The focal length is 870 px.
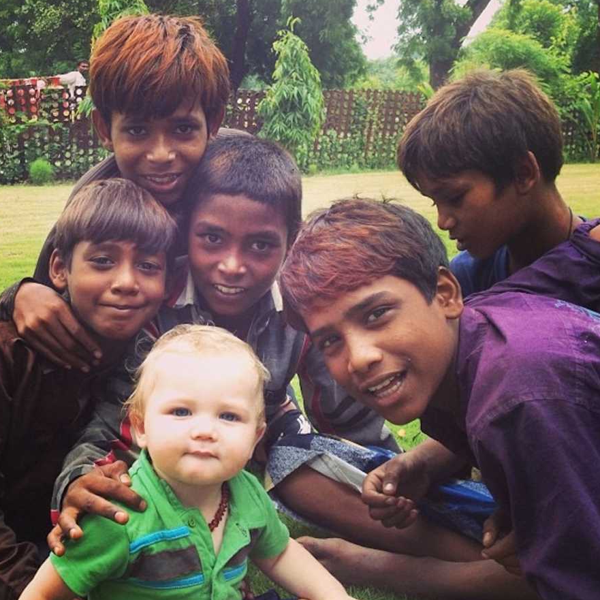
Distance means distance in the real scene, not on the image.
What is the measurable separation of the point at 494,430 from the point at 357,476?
2.15 feet

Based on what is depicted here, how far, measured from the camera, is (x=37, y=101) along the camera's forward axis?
2.55 meters

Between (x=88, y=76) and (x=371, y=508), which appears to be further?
(x=88, y=76)

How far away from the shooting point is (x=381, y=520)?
1.70 m

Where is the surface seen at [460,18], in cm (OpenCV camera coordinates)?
(57, -100, 308)

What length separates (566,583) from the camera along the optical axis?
3.59ft

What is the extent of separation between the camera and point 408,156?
203cm

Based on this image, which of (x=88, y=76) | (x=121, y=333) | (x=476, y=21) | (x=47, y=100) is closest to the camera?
(x=121, y=333)

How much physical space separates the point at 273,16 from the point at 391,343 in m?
1.48

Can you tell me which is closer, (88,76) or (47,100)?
(88,76)

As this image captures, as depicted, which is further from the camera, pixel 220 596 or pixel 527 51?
pixel 527 51

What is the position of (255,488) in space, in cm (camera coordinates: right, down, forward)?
(-7, 31, 142)

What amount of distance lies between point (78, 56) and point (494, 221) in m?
1.24

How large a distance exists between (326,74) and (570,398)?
1876 millimetres

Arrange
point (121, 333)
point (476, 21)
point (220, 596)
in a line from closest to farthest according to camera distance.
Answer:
point (220, 596) < point (121, 333) < point (476, 21)

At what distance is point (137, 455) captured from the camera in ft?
5.31

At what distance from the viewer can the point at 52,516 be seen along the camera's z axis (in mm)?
1491

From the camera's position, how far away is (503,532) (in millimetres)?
1448

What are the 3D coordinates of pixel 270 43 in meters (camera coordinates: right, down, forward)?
(-0.08, -0.74, 2.51)

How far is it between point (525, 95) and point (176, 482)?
4.26 feet

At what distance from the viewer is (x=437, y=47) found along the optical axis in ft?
10.2

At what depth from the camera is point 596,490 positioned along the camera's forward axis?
1094mm

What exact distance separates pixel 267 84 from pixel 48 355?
1.14m
